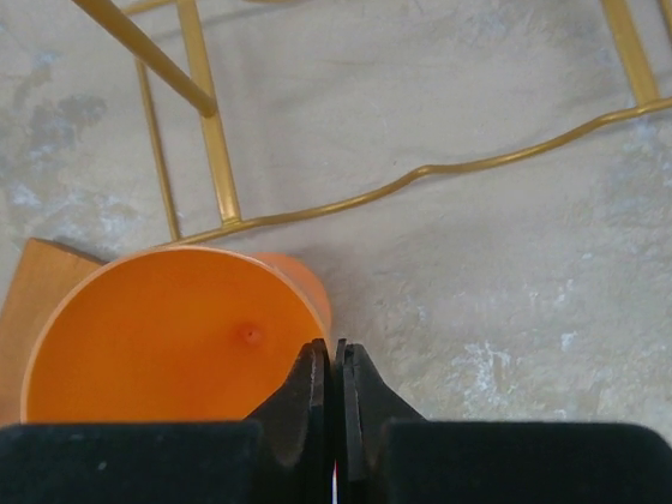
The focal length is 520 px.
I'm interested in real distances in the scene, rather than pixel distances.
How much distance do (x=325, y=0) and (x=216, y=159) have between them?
0.138 m

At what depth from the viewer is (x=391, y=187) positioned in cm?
31.7

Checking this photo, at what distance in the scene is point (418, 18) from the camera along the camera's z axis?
1.107ft

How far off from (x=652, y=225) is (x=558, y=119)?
0.084m

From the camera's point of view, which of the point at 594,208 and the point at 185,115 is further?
the point at 185,115

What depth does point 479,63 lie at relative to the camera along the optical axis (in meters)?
0.329

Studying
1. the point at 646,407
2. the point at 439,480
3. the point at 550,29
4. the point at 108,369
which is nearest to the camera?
the point at 439,480

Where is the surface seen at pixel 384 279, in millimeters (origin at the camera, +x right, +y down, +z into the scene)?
(30, 17, 328)

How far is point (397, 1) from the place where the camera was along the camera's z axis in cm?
34.1

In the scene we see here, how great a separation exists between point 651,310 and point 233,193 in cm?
25.6

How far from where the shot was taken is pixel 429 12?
33.7 cm

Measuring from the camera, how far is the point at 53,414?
0.438 feet

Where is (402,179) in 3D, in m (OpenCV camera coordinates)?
(0.039, -0.043, 0.309)

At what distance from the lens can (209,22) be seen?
36.0 centimetres

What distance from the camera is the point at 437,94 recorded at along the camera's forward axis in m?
0.332

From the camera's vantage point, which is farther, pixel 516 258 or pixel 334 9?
pixel 334 9

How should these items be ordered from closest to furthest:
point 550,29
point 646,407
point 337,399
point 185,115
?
1. point 337,399
2. point 646,407
3. point 550,29
4. point 185,115

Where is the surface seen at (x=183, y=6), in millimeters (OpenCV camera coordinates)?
(-92, -147, 312)

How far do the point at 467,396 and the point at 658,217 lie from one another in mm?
156

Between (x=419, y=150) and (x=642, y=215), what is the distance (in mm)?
139

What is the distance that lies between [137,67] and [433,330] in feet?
0.886

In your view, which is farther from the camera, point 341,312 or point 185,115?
point 185,115

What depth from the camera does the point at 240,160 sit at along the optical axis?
0.349 meters
